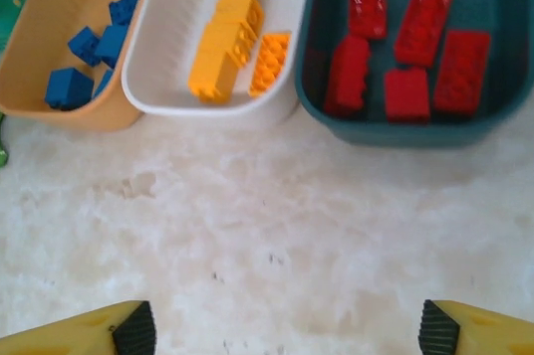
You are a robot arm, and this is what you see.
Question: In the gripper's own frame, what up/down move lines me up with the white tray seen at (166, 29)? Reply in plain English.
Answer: The up/down move of the end effector in its own frame that lines it up with the white tray seen at (166, 29) is 3.1cm up.

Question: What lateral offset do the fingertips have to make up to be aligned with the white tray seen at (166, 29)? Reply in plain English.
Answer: The side offset from the fingertips to the white tray seen at (166, 29) works out to 12.0cm left.

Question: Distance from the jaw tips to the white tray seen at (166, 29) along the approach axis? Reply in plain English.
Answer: Measured along the approach axis, the fingertips are short of the white tray seen at (166, 29) by 35.3cm.

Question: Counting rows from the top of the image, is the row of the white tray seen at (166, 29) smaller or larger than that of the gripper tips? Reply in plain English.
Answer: The row number is smaller for the white tray seen at (166, 29).

